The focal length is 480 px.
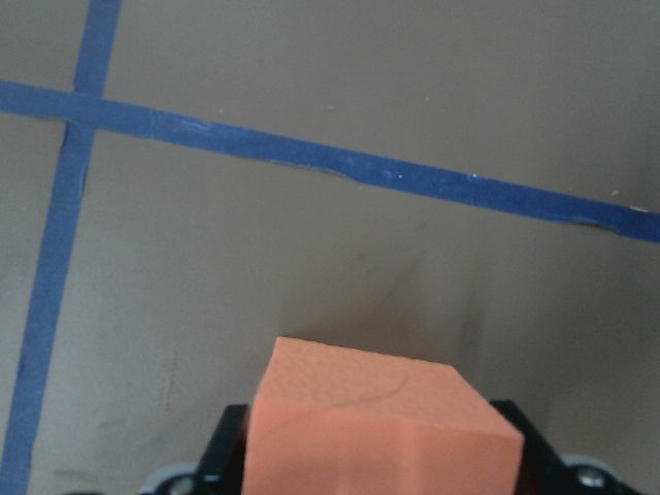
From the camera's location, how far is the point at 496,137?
0.523ft

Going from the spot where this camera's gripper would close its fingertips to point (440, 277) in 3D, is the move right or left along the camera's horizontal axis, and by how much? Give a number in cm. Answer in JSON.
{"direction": "right", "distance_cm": 2.5}

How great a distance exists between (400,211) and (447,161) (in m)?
0.02

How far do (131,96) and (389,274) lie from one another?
10.3cm

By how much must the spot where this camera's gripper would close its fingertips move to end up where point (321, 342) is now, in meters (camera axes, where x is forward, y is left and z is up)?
(0.000, 0.016, 0.026)

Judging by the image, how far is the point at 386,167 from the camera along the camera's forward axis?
159mm

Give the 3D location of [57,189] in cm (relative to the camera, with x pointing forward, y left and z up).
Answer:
(15.7, 9.0, 2.0)

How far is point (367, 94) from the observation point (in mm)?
158

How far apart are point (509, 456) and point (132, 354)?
0.12m

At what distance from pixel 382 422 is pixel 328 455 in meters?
0.01

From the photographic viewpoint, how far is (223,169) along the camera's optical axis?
0.518 feet

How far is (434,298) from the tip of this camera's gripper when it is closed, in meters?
0.05

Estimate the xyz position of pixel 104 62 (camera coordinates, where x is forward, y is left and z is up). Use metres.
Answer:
(0.156, 0.074, 0.061)

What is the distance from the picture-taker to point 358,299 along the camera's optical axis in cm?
16.0

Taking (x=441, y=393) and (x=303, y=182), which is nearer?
(x=441, y=393)

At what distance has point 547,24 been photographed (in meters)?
0.16

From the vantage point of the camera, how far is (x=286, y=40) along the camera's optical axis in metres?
0.16

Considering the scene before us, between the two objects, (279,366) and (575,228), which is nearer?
(279,366)

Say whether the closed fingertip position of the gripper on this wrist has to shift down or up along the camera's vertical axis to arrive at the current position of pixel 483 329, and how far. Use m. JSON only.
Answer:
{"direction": "up", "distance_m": 0.031}

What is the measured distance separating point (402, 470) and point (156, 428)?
0.09 m

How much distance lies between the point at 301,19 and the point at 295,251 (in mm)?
76

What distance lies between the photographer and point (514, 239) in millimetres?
161

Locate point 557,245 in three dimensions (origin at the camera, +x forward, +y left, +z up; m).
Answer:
(0.161, -0.076, 0.001)

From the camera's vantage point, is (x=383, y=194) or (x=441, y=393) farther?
(x=383, y=194)

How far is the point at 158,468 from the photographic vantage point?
16.1cm
